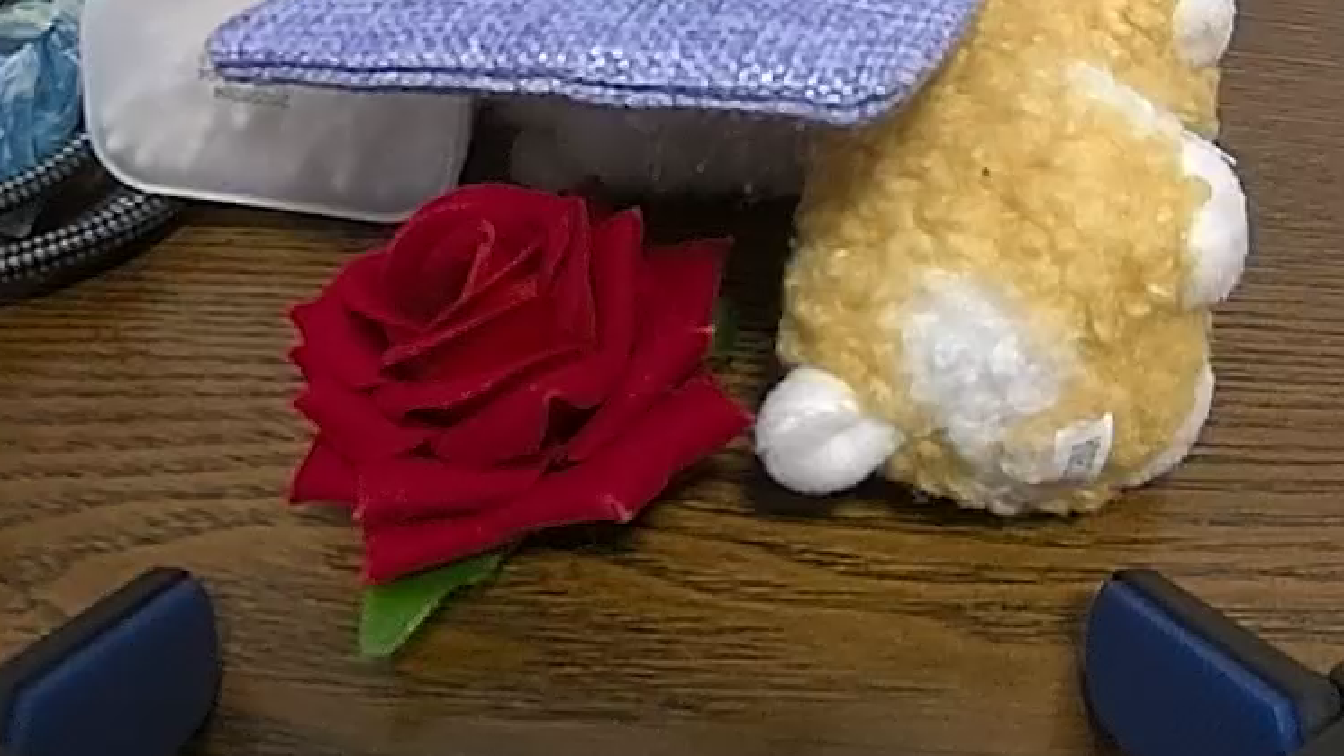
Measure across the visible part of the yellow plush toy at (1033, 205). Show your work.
Real span ~ 5.3 cm
Opposite edges: (814, 167), (1247, 243)
Apparent span = sqrt((1247 - 814)**2 + (243 - 167)**2) = 440 px
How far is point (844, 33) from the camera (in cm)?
14.6
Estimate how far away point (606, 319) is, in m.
0.157
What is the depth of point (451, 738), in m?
0.144
